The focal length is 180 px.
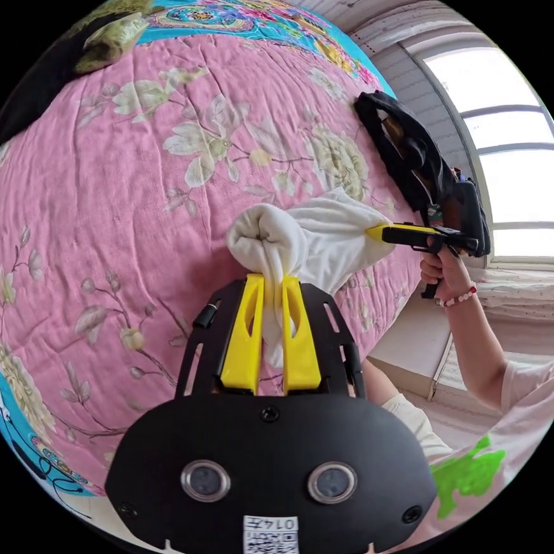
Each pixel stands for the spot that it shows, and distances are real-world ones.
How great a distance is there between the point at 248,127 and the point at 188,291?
0.840ft

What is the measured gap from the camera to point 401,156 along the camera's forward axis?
388mm

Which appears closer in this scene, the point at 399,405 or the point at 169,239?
the point at 169,239

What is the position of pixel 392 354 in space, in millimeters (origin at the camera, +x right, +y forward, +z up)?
(934, 1190, -634)

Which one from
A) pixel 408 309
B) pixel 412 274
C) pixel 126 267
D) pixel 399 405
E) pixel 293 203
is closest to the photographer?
pixel 126 267

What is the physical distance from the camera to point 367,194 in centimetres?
36.1

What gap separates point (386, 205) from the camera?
0.403 m

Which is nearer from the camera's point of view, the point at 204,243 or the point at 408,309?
the point at 204,243

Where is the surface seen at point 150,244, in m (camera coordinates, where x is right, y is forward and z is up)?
(-0.139, 0.166, 0.035)

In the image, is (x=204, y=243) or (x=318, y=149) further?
(x=318, y=149)

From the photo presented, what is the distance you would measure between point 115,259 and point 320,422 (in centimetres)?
22.2

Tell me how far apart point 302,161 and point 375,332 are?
0.423 m

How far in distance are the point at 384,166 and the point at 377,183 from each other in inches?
4.16

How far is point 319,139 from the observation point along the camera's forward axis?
11.57 inches

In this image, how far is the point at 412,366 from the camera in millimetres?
991

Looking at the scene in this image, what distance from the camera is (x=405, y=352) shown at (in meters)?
1.142

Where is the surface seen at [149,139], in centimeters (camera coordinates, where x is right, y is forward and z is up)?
(-15.9, 14.6, 17.0)

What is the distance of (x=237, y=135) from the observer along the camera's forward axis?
8.30 inches

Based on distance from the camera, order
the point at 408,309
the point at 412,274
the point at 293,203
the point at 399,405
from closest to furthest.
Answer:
1. the point at 293,203
2. the point at 399,405
3. the point at 412,274
4. the point at 408,309

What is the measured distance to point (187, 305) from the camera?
0.617ft

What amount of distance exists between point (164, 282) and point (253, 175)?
0.611ft

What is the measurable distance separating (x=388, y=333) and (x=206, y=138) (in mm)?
1827

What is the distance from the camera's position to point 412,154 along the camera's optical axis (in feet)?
1.101
